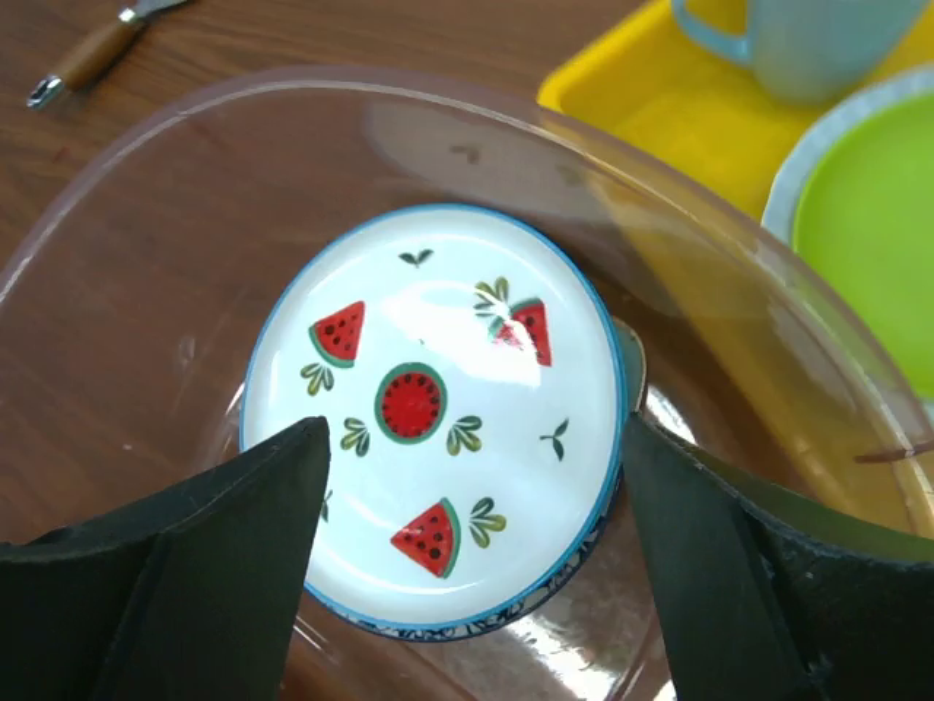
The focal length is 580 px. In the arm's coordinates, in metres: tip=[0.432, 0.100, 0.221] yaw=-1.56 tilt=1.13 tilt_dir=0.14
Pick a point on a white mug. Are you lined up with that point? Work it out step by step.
White mug: pixel (819, 37)
Where the gripper would land, going straight down: (546, 458)
Offset right in the picture ≈ 0.132 m
Offset up in the picture ≈ 0.188 m
Picture right, in the arm's axes = (cos(yaw), sin(yaw)) = (cos(-1.56), sin(-1.56)) = (0.011, -1.000)
Picture up, in the arm's axes = (-sin(yaw), cos(yaw)) = (1.000, 0.011)
Move = offset right × picture right + offset up × picture up = 0.132 × (0.011, -1.000) + 0.188 × (1.000, 0.011) = (0.189, -0.130) m
New position = tip + move = (0.432, 0.100) + (0.189, -0.130) = (0.621, -0.030) m
Length of the move = √(0.189² + (-0.130)²) = 0.229 m
Lined up (within 0.02 m)? 0.229 ≥ 0.02, so no
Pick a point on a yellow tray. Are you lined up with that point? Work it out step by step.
Yellow tray: pixel (657, 117)
Where the gripper would land, going straight down: (546, 458)
Offset right in the picture ≈ 0.063 m
Offset up in the picture ≈ 0.207 m
Picture right, in the arm's axes = (cos(yaw), sin(yaw)) = (cos(-1.56), sin(-1.56)) = (0.011, -1.000)
Picture up, in the arm's axes = (-sin(yaw), cos(yaw)) = (1.000, 0.011)
Move = offset right × picture right + offset up × picture up = 0.063 × (0.011, -1.000) + 0.207 × (1.000, 0.011) = (0.208, -0.061) m
New position = tip + move = (0.432, 0.100) + (0.208, -0.061) = (0.640, 0.039) m
Length of the move = √(0.208² + (-0.061)²) = 0.217 m
Lined up (within 0.02 m)? 0.217 ≥ 0.02, so no
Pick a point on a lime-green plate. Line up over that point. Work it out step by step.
Lime-green plate: pixel (876, 219)
Where the gripper would land, going straight down: (546, 458)
Offset right in the picture ≈ 0.157 m
Offset up in the picture ≈ 0.111 m
Picture right, in the arm's axes = (cos(yaw), sin(yaw)) = (cos(-1.56), sin(-1.56)) = (0.011, -1.000)
Picture up, in the arm's axes = (-sin(yaw), cos(yaw)) = (1.000, 0.011)
Move = offset right × picture right + offset up × picture up = 0.157 × (0.011, -1.000) + 0.111 × (1.000, 0.011) = (0.113, -0.156) m
New position = tip + move = (0.432, 0.100) + (0.113, -0.156) = (0.545, -0.056) m
Length of the move = √(0.113² + (-0.156)²) = 0.193 m
Already lined up (within 0.02 m)? 0.193 ≥ 0.02, so no
